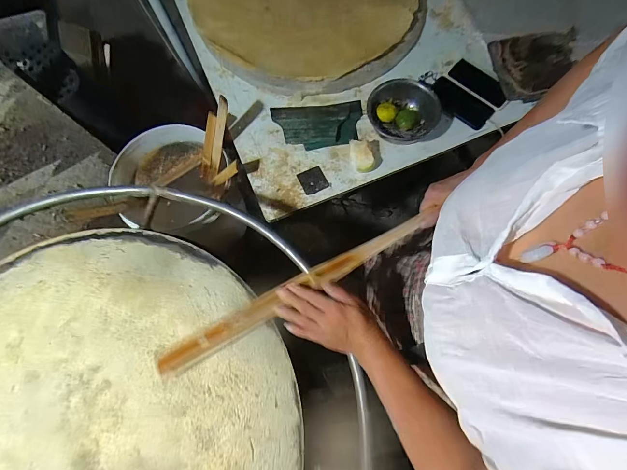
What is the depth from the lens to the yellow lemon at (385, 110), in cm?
76.8
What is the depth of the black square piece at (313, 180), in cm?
75.5
